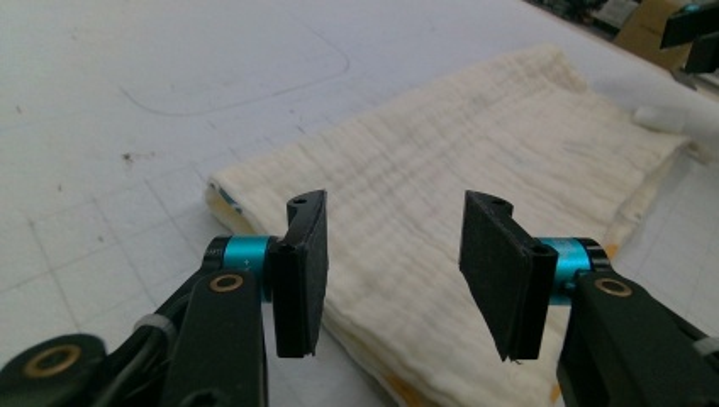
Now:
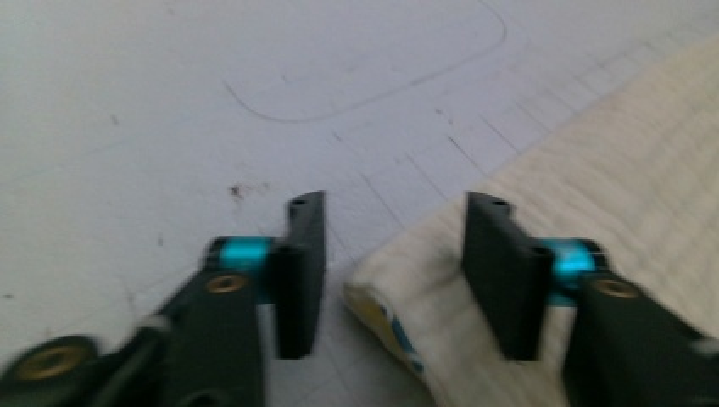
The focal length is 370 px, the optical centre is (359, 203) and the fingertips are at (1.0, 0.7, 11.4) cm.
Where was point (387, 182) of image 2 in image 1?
[248, 152]
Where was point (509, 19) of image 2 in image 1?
[352, 57]
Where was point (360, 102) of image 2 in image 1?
[232, 104]
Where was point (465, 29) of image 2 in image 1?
[318, 62]
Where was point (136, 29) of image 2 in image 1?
[40, 48]
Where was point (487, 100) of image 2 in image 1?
[329, 105]
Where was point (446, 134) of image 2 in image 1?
[297, 125]
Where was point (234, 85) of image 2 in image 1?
[129, 90]
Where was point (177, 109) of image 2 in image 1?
[77, 104]
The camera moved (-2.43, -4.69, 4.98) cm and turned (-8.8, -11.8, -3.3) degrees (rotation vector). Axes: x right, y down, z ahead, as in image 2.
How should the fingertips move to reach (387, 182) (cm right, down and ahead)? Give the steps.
Match in image 1: (248, 152)
Lens distortion: small
With the camera's turn undone = (248, 152) rotated by (8.8, 11.8, 3.3) degrees = (330, 91)
Parallax in y = 91 - 182 = -91 px
Pixels from centre = 91 - 203 = -112 px
Depth = (focal length * move down - pixels from centre * move ahead) / parallax = (370 * (-4.69) - (-112) * 4.98) / (-91) = (-1735.3 - (-557.76)) / (-91) = -1177.54 / (-91) = 12.9 cm
Right of the camera = (x - centre x) * depth / focal length = (387 - 359) * 12.9 / 370 = 1.0 cm
Down from the camera = (y - centre y) * depth / focal length = (182 - 203) * 12.9 / 370 = -0.7 cm
From the fingertips = (right, down, depth) - fingertips = (1.0, -0.7, 12.9) - (1.0, 0.7, 11.4) = (0.0, -1.4, 1.5) cm
Between the fingers? no
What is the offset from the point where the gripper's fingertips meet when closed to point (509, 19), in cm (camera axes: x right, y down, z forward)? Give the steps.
Match in image 1: (352, 57)
Lens distortion: small
With the camera's turn undone = (352, 57) rotated by (8.8, 11.8, 3.3) degrees = (443, -15)
Parallax in x = 443 - 509 = -66 px
Pixels from centre = 443 - 359 = 84 px
Depth = (focal length * move right - pixels from centre * move ahead) / parallax = (370 * (-2.43) - 84 * 4.98) / (-66) = (-899.1 - 418.32) / (-66) = -1317.42 / (-66) = 20.0 cm
Right of the camera ~ 8.2 cm
Down from the camera ~ -10.1 cm
From the fingertips = (right, down, depth) - fingertips = (8.2, -10.1, 20.0) - (1.0, 0.7, 11.4) = (7.2, -10.8, 8.6) cm
Between the fingers? no
